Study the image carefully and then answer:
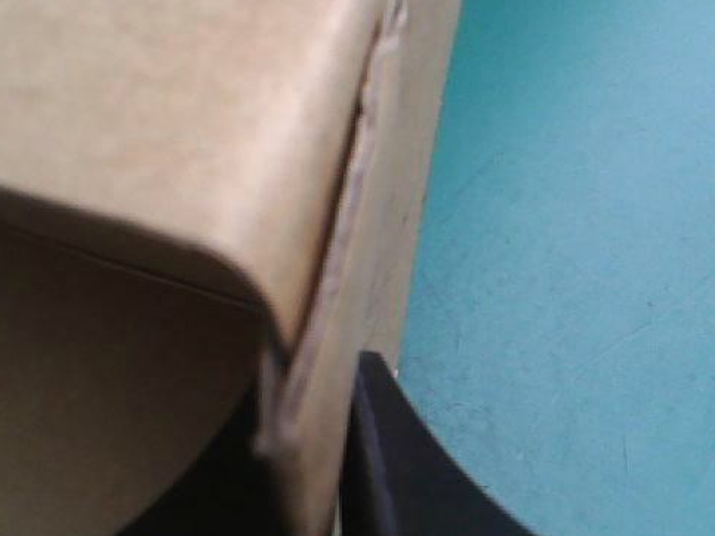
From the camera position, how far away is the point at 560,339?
0.264 m

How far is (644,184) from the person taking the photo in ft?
0.975

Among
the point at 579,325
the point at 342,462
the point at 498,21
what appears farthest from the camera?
the point at 498,21

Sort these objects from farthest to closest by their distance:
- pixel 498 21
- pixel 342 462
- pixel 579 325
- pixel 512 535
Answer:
pixel 498 21, pixel 579 325, pixel 342 462, pixel 512 535

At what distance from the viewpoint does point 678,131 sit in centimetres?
31.1

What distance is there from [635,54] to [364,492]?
0.989ft

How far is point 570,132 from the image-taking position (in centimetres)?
30.8

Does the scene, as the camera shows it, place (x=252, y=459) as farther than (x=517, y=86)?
No

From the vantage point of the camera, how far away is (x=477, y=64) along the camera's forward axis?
1.068 ft

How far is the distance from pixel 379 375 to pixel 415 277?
0.536 ft

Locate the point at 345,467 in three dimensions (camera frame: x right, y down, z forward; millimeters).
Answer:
(-2, 27, 101)

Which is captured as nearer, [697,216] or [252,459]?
[252,459]

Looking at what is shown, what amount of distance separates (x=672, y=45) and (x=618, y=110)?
0.164ft

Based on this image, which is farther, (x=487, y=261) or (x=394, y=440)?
(x=487, y=261)

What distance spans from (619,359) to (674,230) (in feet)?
0.198

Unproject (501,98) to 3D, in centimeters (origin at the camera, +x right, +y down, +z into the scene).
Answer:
(6.2, -7.3, 31.6)

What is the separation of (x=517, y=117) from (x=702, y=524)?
16.4 cm

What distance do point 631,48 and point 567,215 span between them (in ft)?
0.325

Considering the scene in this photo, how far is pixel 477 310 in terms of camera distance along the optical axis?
268 millimetres

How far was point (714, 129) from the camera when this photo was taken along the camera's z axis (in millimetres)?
312

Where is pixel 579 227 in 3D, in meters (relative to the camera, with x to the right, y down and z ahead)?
(0.085, -0.016, 0.287)

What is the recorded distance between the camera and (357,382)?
0.107 metres

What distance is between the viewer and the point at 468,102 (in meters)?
0.315
